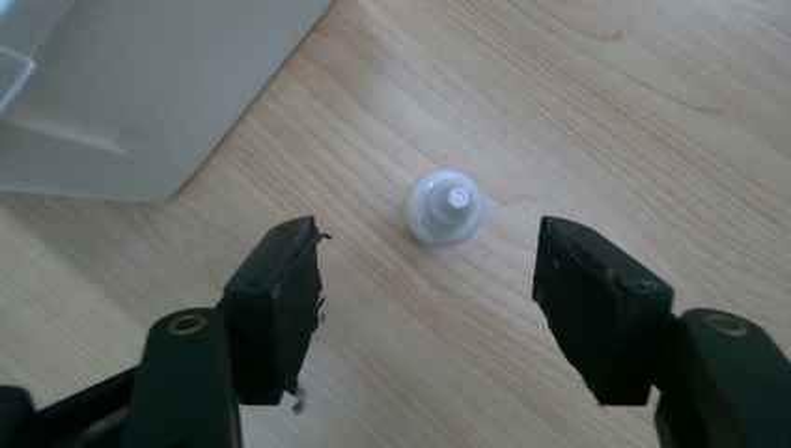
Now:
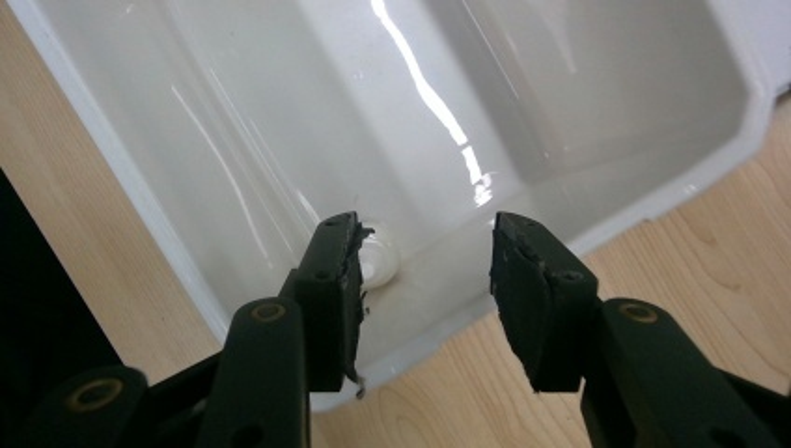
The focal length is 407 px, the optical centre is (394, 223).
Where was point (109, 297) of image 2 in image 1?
out of view
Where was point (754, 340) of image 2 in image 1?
[661, 88]
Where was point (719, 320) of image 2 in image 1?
[611, 80]
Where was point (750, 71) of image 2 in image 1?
out of view
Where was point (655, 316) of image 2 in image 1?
on the gripper
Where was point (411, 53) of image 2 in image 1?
out of view
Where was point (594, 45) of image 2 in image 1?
out of view
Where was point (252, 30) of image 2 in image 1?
out of view
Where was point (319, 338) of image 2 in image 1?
on the gripper
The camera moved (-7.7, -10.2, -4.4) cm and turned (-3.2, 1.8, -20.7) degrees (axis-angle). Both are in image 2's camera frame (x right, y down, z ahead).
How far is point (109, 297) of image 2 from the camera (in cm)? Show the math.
In image 1: out of view, so can't triangulate
Estimated depth: about 24.1 cm
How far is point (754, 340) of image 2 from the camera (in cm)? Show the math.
In image 1: (661, 88)
Lens distortion: small
Corrected for the turn = (661, 88) rotated by (3.2, -1.8, 20.7) degrees = (681, 167)
Parallax in y = 167 - 340 = -173 px
Pixels from centre = 167 - 223 = -56 px
Depth = (focal length * move down - pixels from centre * move ahead) / parallax = (407 * (-10.2) - (-56) * (-4.4)) / (-173) = (-4151.4 - 246.4) / (-173) = -4397.8 / (-173) = 25.4 cm
